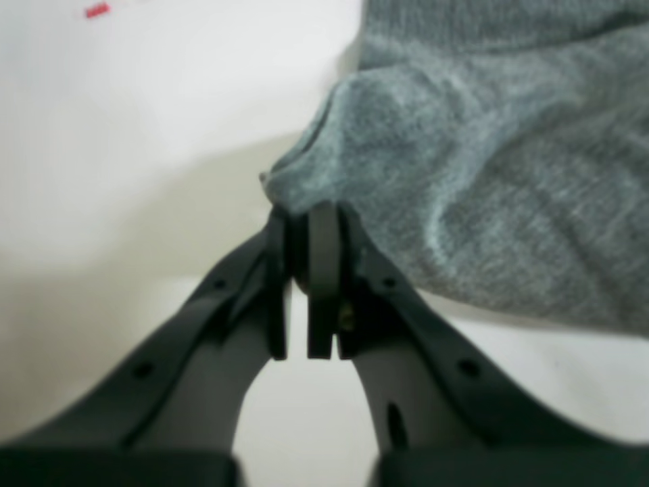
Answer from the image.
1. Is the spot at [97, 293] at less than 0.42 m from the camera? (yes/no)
Yes
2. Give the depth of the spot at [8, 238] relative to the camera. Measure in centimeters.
Around 31.2 cm
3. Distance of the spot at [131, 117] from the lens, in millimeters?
Around 264 mm
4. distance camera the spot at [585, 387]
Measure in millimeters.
Around 172 mm
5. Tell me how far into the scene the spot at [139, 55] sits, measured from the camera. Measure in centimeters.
Around 26.2 cm
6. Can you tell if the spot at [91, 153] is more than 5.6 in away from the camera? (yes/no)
Yes
